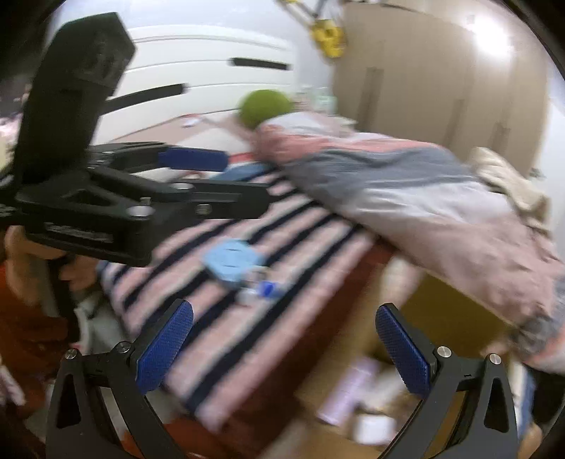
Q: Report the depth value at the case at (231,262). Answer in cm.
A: ~35.8cm
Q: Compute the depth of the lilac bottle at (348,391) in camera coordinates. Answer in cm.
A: ~20.7cm
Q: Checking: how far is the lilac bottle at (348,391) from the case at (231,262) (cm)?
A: ~26.7cm
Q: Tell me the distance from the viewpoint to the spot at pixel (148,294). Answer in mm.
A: ~317mm
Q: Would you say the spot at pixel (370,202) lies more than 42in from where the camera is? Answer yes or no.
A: No
